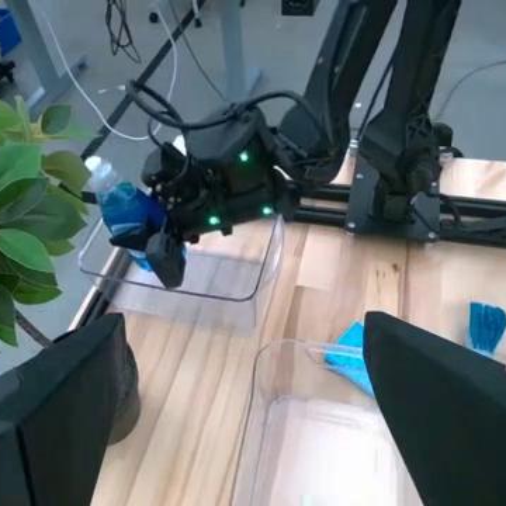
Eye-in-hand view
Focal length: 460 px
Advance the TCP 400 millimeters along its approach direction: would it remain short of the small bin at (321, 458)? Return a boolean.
false
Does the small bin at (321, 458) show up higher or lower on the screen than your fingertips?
lower
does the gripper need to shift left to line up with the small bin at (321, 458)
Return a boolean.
false
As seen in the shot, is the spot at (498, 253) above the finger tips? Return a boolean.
true
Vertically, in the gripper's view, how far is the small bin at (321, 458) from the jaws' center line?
down 308 millimeters
